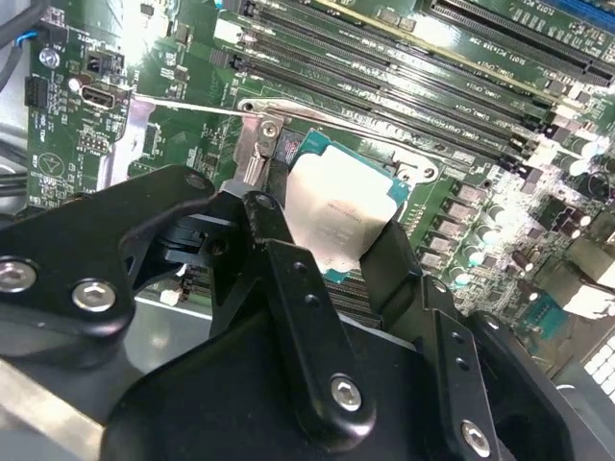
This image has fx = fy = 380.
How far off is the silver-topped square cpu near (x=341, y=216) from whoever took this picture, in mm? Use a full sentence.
The silver-topped square cpu near (x=341, y=216) lies at roughly 148 millimetres from the camera.
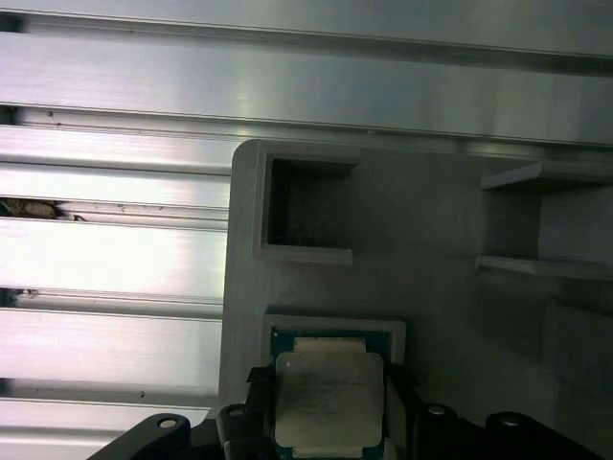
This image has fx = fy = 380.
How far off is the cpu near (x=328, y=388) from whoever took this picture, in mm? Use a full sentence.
The cpu near (x=328, y=388) lies at roughly 145 millimetres from the camera.
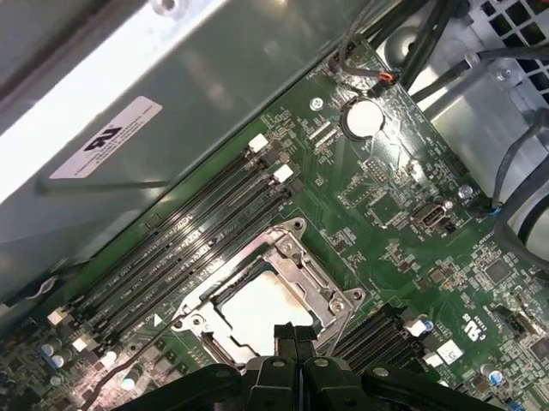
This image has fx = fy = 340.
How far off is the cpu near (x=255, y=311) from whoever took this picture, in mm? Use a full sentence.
The cpu near (x=255, y=311) lies at roughly 199 millimetres from the camera.
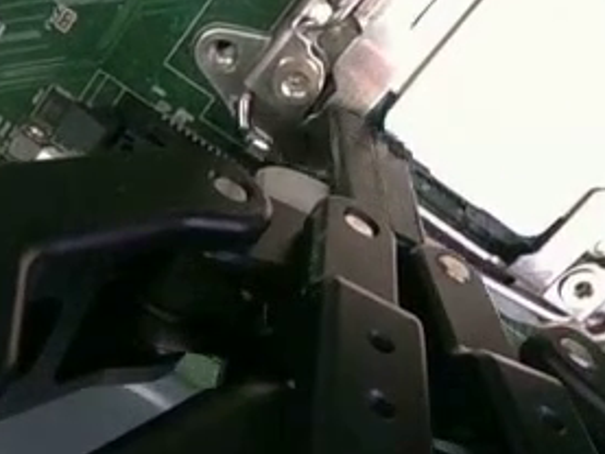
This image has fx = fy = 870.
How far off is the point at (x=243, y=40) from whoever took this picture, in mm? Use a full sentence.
The point at (x=243, y=40) lies at roughly 151 millimetres from the camera.
